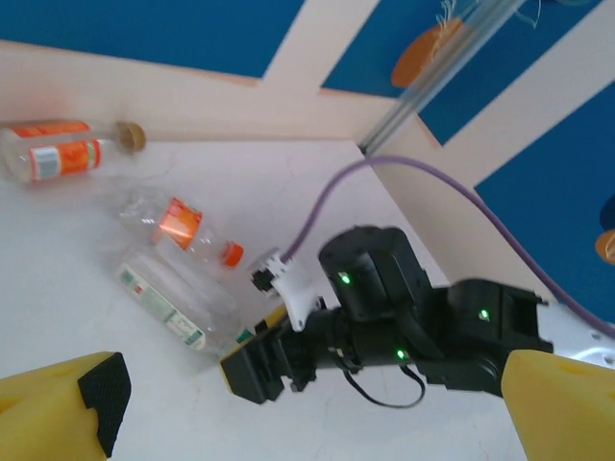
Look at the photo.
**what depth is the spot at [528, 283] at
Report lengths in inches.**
It's 28.8 inches away.

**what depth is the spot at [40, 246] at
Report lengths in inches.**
It's 15.6 inches away.

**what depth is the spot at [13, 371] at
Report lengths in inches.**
It's 12.9 inches away.

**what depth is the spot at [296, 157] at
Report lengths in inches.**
It's 28.6 inches away.

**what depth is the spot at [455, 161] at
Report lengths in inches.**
It's 31.4 inches away.

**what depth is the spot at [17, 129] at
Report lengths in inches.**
It's 15.3 inches away.

